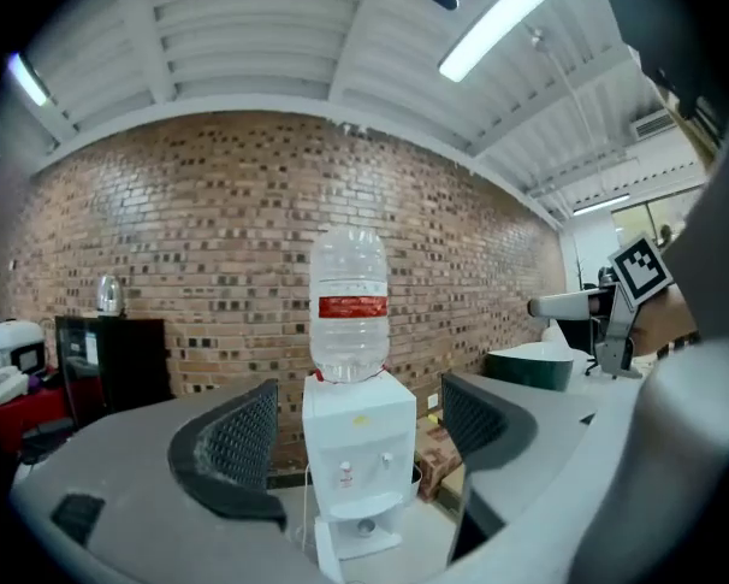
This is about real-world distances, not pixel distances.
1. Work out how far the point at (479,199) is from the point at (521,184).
Just about 182 cm.
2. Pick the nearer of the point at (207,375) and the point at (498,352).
Closer: the point at (207,375)
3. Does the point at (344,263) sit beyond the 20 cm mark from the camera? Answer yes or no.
Yes.
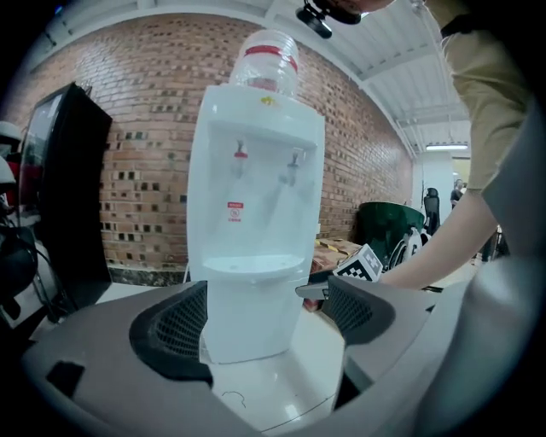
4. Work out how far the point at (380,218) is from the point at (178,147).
Just about 161 cm.
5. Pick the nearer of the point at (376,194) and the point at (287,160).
Closer: the point at (287,160)
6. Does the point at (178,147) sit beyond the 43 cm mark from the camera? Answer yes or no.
Yes.
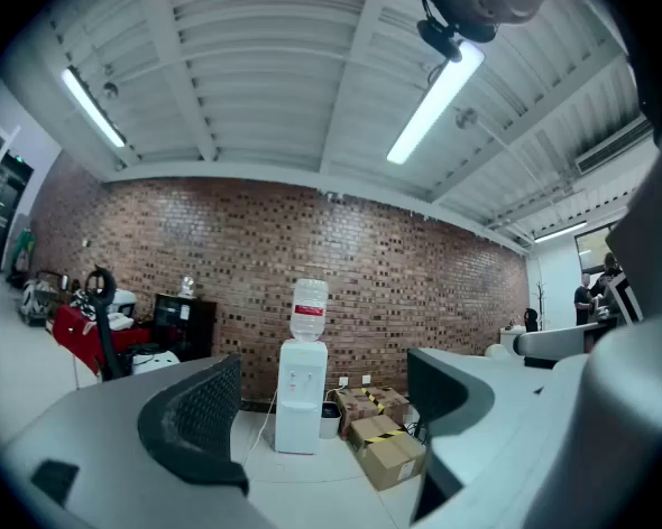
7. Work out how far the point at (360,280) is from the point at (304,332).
Just about 89 cm.
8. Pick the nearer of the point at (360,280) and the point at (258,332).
Closer: the point at (258,332)
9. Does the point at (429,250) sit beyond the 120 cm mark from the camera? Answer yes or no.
Yes.
